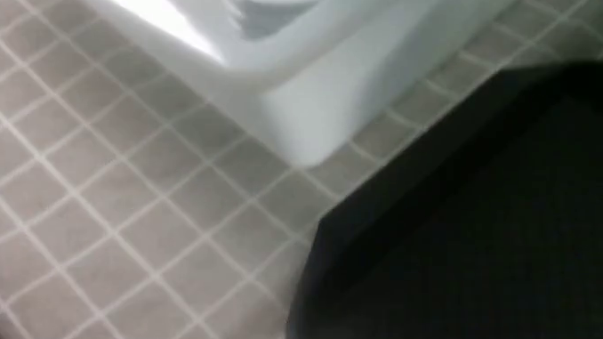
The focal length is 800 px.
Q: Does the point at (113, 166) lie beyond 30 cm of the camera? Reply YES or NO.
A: YES
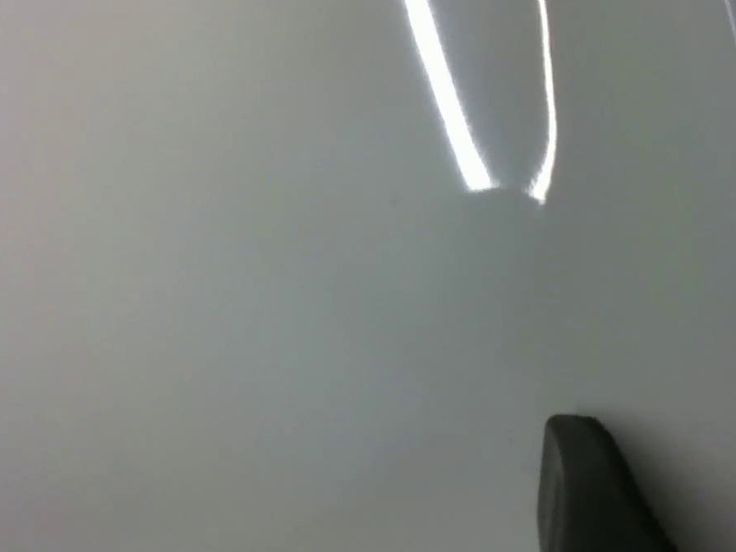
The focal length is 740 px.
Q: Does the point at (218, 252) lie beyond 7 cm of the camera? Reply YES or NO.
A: YES
